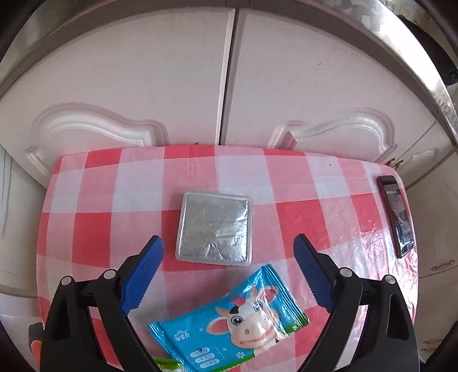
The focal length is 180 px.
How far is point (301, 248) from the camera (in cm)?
9.9
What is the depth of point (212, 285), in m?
0.135
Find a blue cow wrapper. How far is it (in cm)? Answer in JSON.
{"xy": [229, 323], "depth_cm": 10.6}
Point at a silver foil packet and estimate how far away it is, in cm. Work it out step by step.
Pixel: (215, 227)
Edges: (179, 225), (251, 232)
Span in the image = √((251 − 179)² + (232 − 225)²) = 72 px
Physical span ≈ 6.4 cm
Distance from the camera = focal length × physical span / span in the image = 180 × 6.4 / 72 = 16.0 cm
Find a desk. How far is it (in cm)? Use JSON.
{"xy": [94, 228], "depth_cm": 13.9}
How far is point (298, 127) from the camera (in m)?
0.193
